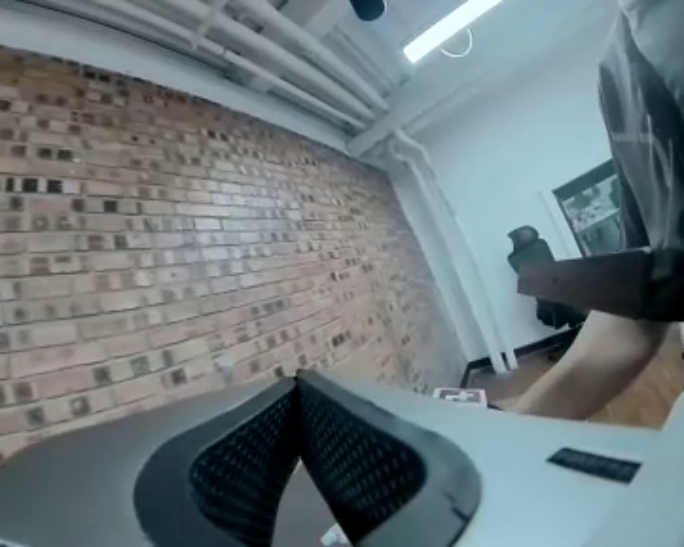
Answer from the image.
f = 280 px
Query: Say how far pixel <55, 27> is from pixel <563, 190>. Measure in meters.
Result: My estimate is 3.57 m.
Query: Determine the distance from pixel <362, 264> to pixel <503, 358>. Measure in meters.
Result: Around 1.74 m.
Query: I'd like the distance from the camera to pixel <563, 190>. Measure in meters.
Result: About 2.18 m from the camera.
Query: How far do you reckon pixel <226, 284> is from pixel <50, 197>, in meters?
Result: I get 0.66 m.
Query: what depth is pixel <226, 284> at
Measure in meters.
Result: It's about 1.01 m away.
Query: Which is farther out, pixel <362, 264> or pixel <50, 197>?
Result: The farther one is pixel <362, 264>.
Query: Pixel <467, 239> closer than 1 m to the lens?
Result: no
